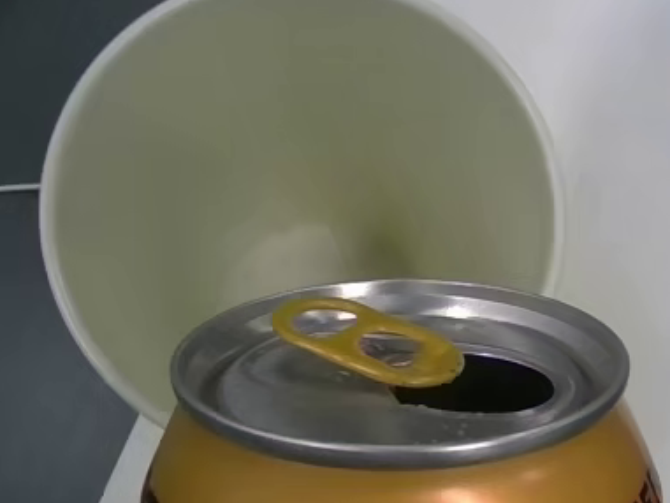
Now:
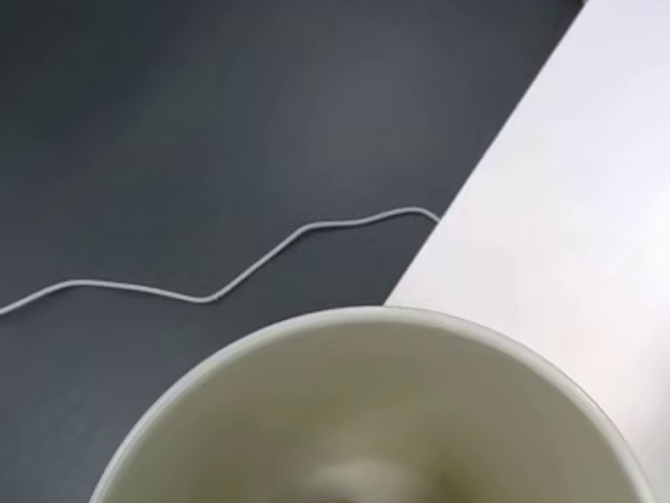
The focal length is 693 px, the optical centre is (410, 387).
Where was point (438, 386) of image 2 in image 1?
[345, 85]
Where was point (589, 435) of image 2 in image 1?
[476, 74]
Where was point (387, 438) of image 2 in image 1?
[314, 181]
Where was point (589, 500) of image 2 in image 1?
[488, 150]
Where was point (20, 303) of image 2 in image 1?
out of view
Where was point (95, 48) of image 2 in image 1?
out of view
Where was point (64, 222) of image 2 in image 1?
out of view
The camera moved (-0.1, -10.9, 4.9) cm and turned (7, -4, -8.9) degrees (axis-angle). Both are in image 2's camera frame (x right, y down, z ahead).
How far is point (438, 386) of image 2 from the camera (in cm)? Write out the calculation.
In image 1: (345, 85)
Lens distortion: small
Corrected for the turn = (345, 85) rotated by (-7, 4, 8.9) degrees = (434, 179)
Shift in y = 179 − 386 = -207 px
Pixels from centre = 179 − 387 = -208 px
Depth = (focal length × move down − pixels from centre × move ahead) / shift = (693 × (-10.9) − (-208) × 4.9) / (-207) = (-7553.7 − (-1019.2)) / (-207) = -6534.5 / (-207) = 31.6 cm
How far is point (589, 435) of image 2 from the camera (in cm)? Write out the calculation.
In image 1: (476, 74)
Lens distortion: small
Corrected for the turn = (476, 74) rotated by (-7, 4, 8.9) degrees = (561, 185)
Shift in y = 185 − 435 = -250 px
Pixels from centre = 185 − 387 = -202 px
Depth = (focal length × move down − pixels from centre × move ahead) / shift = (693 × (-10.9) − (-202) × 4.9) / (-250) = (-7553.7 − (-989.8)) / (-250) = -6563.9 / (-250) = 26.3 cm
